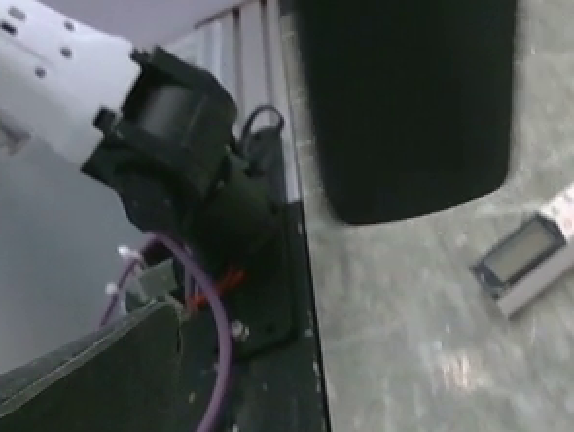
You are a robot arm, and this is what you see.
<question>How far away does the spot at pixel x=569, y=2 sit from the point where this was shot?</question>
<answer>54.0 cm</answer>
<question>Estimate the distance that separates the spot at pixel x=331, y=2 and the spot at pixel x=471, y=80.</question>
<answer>2.7 cm</answer>
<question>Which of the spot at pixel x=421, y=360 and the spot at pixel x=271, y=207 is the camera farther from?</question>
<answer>the spot at pixel x=271, y=207</answer>
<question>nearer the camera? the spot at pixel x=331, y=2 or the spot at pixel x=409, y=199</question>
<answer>the spot at pixel x=331, y=2</answer>
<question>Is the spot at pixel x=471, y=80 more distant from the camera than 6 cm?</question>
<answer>yes</answer>
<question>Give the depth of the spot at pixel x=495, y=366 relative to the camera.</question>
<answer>40.5 cm</answer>
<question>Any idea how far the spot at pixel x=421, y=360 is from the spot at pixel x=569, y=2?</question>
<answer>29.4 cm</answer>
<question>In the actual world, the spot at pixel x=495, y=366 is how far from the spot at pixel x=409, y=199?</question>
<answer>29.4 cm</answer>
